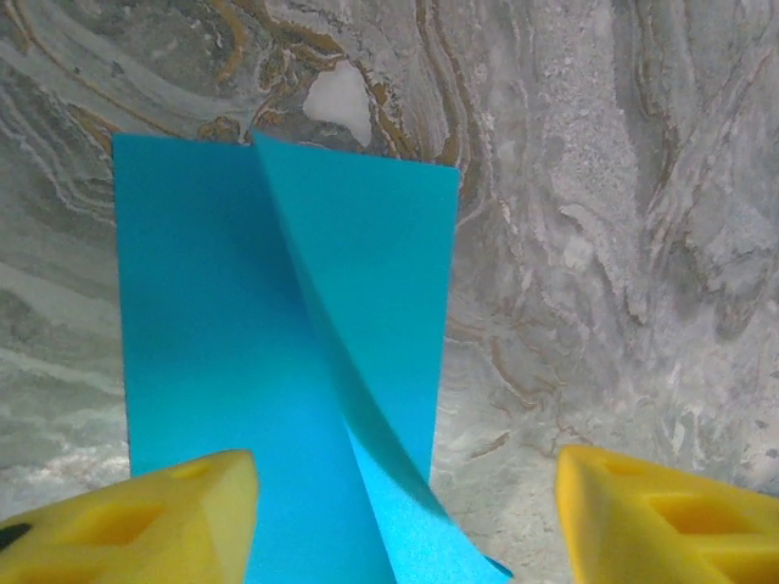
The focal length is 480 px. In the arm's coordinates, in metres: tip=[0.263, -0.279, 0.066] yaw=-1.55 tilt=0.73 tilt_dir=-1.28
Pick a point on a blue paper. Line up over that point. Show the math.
Blue paper: at (285, 268)
Where the gripper would land: (290, 391)
Offset right in the picture ≈ 0.002 m
Offset up in the picture ≈ 0.033 m
Picture right, in the arm's axes = (cos(yaw), sin(yaw)) = (cos(-1.55), sin(-1.55)) = (0.021, -1.000)
Picture up, in the arm's axes = (-sin(yaw), cos(yaw)) = (1.000, 0.021)
Move = offset right * picture right + offset up * picture up = 0.002 * (0.021, -1.000) + 0.033 * (1.000, 0.021) = (0.033, -0.001) m
Target = tip + move = (0.263, -0.279) + (0.033, -0.001) = (0.296, -0.280) m
Distance to move = sqrt(0.033^2 + (-0.001)^2) = 0.033 m
Lined up to begin with (within 0.02 m)? 0.033 >= 0.02, so no
